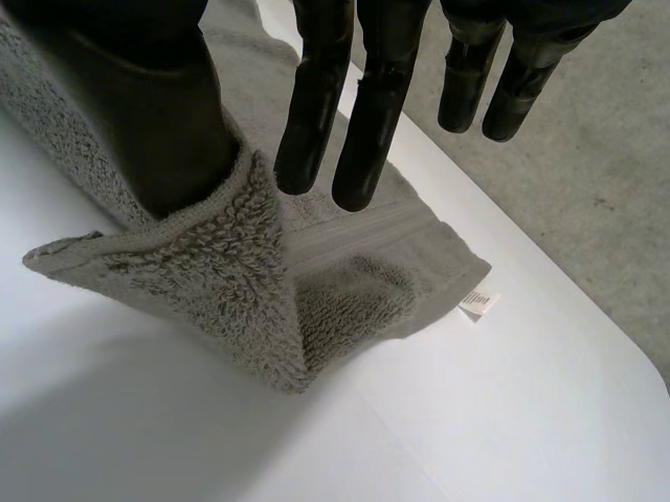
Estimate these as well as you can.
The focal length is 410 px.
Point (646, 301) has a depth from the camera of 59.8 centimetres.
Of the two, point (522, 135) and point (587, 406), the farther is point (522, 135).
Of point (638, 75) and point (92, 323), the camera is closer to point (92, 323).
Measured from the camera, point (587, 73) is 57.0 centimetres away.
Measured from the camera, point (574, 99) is 58.6 centimetres away.
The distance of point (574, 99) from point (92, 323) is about 65.9 centimetres.
